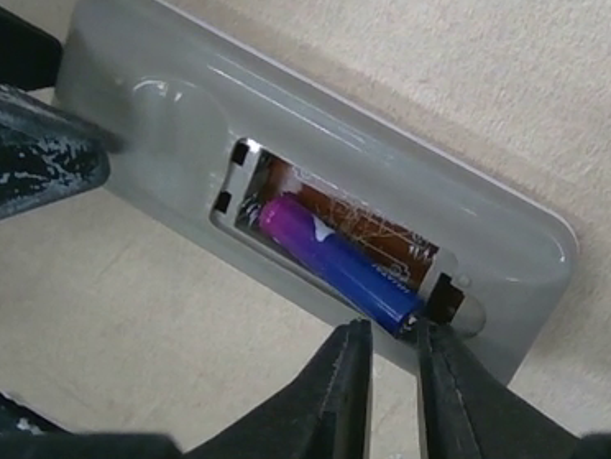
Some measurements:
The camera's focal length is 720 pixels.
[INFO] closer one (point (263,227), point (275,428)): Point (275,428)
[INFO] distant one of point (577,180), point (82,292): Point (82,292)
[INFO] deeper object, point (92,60) vs point (562,287): Point (92,60)
[INFO] measured distance point (263,227) to point (92,60): 5.7 cm
[INFO] point (562,287) → point (82,292) length: 14.6 cm
[INFO] point (174,135) camera range: 17.0 cm
[INFO] d(point (174,135), point (275,428)): 9.6 cm
